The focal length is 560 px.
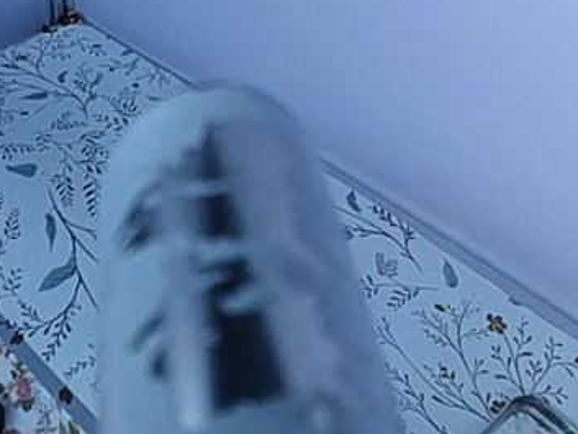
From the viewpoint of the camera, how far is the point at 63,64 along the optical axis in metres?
0.584

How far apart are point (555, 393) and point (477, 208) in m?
0.170

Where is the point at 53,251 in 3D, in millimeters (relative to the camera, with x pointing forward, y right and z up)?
(402, -180, -28)

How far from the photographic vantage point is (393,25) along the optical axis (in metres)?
0.427

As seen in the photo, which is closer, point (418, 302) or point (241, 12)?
point (418, 302)

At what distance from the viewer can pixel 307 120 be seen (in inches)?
21.12

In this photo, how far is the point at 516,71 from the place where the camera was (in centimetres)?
38.1

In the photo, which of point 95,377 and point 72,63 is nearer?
point 95,377

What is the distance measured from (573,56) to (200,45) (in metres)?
0.383

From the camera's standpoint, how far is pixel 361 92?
0.481m

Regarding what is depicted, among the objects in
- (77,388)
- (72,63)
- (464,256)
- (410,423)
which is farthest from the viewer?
(72,63)

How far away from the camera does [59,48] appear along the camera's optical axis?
607mm

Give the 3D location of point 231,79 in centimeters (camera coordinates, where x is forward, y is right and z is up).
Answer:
(57.4, -6.0, 14.5)

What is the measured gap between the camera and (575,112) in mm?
366

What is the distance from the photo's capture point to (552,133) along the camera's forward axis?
387mm

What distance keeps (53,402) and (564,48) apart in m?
0.411

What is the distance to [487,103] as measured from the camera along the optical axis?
16.14 inches

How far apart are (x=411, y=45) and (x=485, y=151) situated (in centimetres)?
10.4

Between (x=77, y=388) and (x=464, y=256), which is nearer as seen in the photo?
(x=77, y=388)

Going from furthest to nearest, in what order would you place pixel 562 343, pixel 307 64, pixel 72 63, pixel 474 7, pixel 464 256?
pixel 72 63 > pixel 307 64 > pixel 464 256 > pixel 562 343 > pixel 474 7

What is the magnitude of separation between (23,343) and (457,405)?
0.300 meters

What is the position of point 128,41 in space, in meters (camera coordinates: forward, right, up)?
(0.655, -0.200, 0.219)

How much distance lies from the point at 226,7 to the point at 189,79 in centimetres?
10.4
